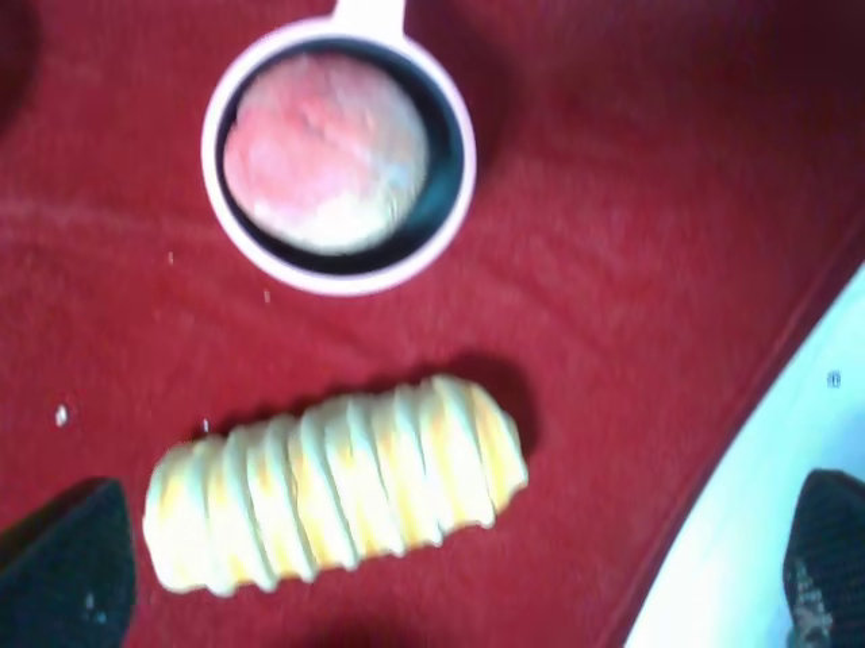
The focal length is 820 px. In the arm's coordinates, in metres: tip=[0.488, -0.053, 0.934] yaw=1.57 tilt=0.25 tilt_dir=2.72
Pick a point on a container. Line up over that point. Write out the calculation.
Container: at (453, 203)
Going straight down, the gripper lands at: (391, 314)
Gap right in the picture ≈ 0.020 m
Gap up in the picture ≈ 0.046 m
Picture right, in the arm's axes = (cos(yaw), sin(yaw)) = (cos(1.57), sin(1.57)) = (0.001, 1.000)
Picture up, in the arm's axes = (-sin(yaw), cos(yaw)) = (-1.000, 0.001)
Move = gap right · picture right + gap up · picture up = 0.020 · (0.001, 1.000) + 0.046 · (-1.000, 0.001) = (-0.046, 0.020) m
New position = tip + move = (0.488, -0.053) + (-0.046, 0.020) = (0.442, -0.033) m
Distance to move = √((-0.046)² + 0.020²) = 0.050 m
Lined up to begin with (within 0.02 m)? 0.050 ≥ 0.02, so no
